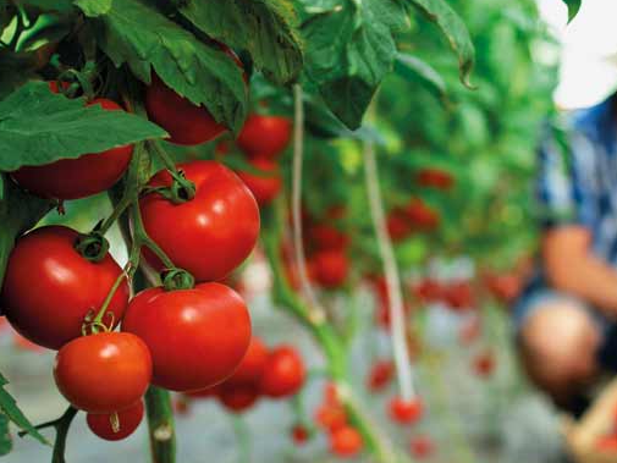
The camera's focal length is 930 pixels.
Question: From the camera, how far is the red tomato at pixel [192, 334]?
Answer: Depth: 58.8 cm.

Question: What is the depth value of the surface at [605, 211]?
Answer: That's 187.3 cm.

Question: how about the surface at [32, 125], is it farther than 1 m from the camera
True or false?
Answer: False.

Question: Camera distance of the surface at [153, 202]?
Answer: 60.9 cm from the camera.

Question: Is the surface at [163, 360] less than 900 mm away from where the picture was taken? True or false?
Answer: True.

